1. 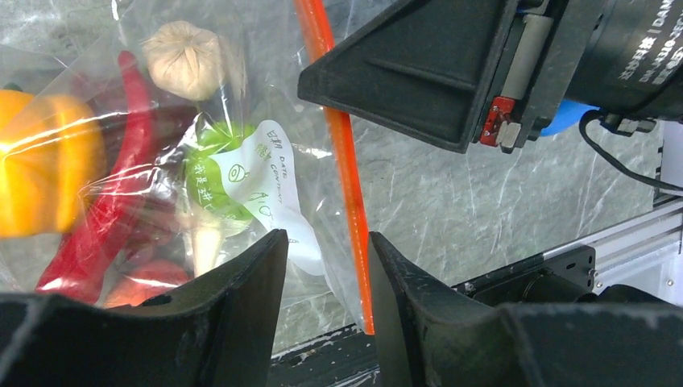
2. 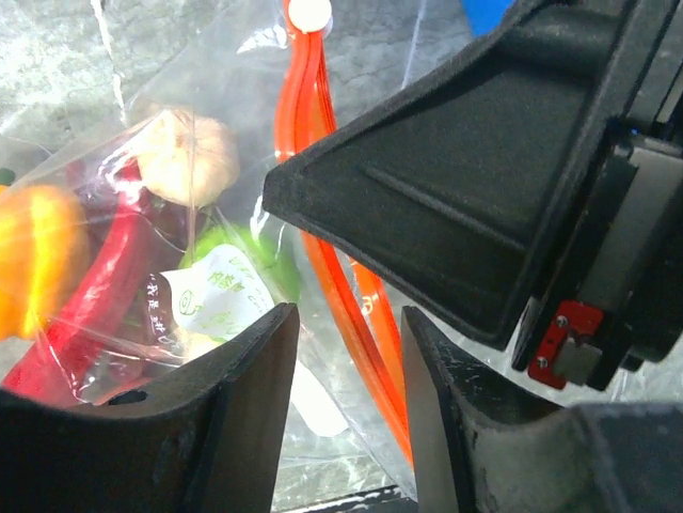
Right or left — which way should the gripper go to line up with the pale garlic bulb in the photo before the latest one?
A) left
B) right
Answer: A
